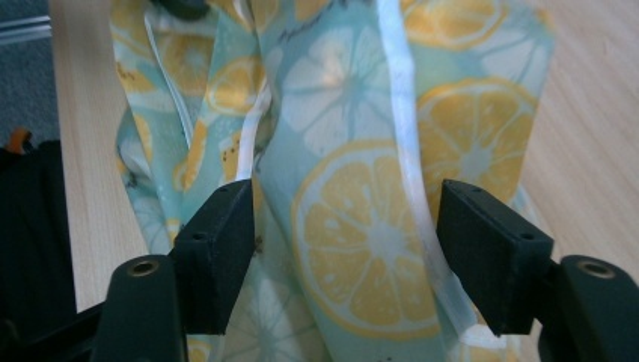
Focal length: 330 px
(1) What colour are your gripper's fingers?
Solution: Your gripper's fingers are black.
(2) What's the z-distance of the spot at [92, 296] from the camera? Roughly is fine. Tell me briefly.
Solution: Somewhere near 16 cm.
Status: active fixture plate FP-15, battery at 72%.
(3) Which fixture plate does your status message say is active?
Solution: The active fixture plate is FP-15.
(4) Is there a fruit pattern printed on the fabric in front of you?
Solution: Yes, the fabric is printed with citrus slices.
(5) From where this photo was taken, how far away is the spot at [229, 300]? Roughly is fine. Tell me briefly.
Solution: Close to 8 cm.
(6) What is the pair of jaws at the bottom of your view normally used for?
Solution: Gripping and holding objects.
